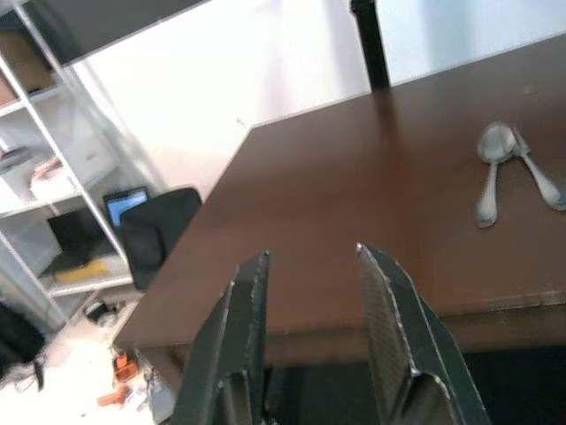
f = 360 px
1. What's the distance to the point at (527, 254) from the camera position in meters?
0.285 m
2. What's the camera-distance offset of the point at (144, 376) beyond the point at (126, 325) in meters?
0.706 m
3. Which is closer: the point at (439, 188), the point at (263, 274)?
The point at (263, 274)
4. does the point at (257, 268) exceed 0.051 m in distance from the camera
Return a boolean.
True
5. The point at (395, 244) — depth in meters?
0.345 m
